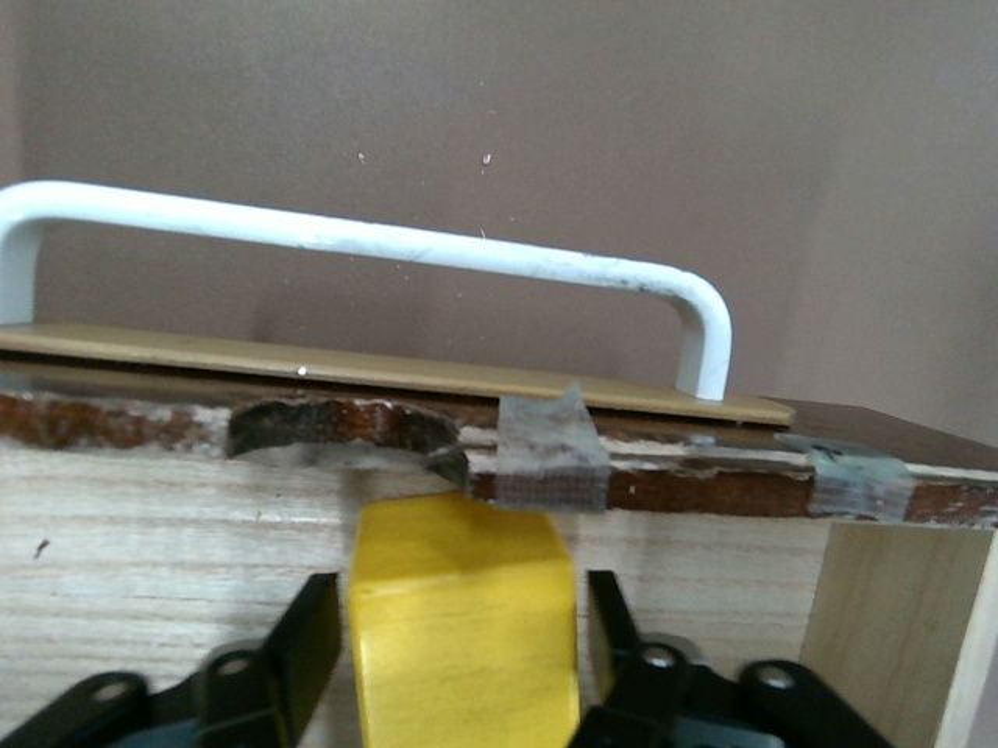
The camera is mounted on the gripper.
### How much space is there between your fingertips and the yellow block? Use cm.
About 5 cm

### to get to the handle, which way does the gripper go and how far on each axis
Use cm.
Left by 8 cm, up by 10 cm and back by 4 cm

